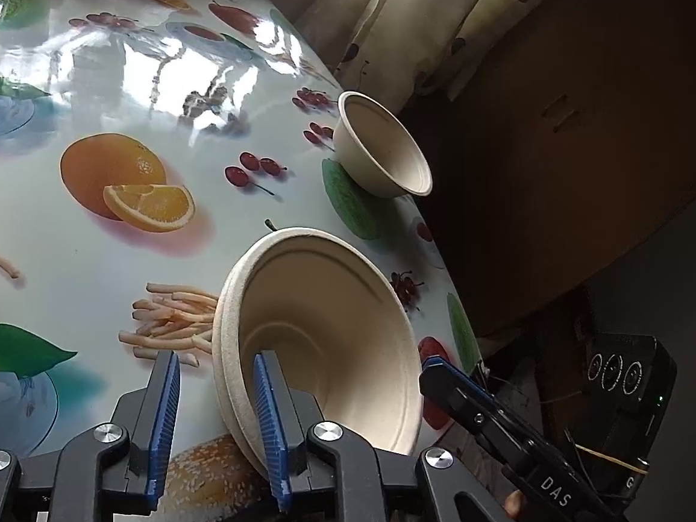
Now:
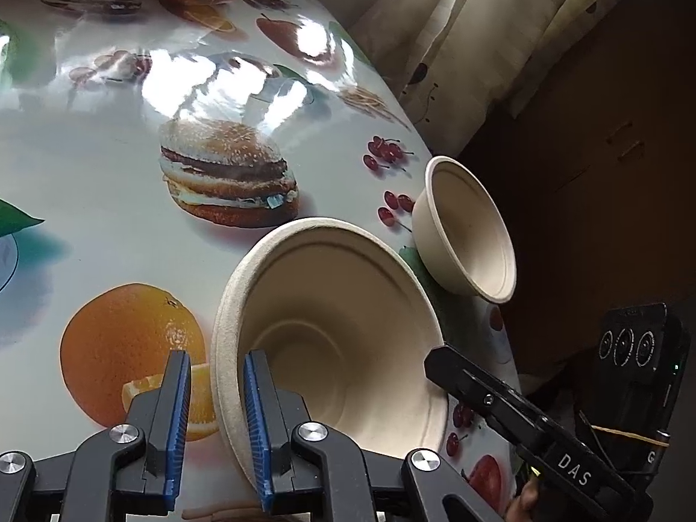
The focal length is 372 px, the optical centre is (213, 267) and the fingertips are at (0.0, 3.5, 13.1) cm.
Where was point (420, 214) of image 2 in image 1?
[339, 135]
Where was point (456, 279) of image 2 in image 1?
[379, 181]
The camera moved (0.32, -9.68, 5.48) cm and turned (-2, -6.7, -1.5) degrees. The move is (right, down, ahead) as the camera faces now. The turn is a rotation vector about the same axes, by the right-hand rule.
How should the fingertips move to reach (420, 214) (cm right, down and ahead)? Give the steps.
Same point in image 1: (339, 135)
Lens distortion: too large to triangulate
Estimated depth ~ 24.8 cm
Right of the camera ~ 15.6 cm
Down from the camera ~ -4.1 cm
From the fingertips = (right, down, depth) - fingertips = (15.6, -4.1, 24.8) - (0.0, 3.5, 13.1) = (15.6, -7.6, 11.7) cm
Between the fingers? no
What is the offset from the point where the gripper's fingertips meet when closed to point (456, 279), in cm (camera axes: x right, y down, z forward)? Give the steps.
Same point in image 1: (379, 181)
Lens distortion: too large to triangulate
Estimated depth ~ 22.6 cm
Right of the camera ~ 17.5 cm
Down from the camera ~ 0.8 cm
From the fingertips = (right, down, depth) - fingertips = (17.5, 0.8, 22.6) - (0.0, 3.5, 13.1) = (17.5, -2.7, 9.5) cm
Between the fingers? no
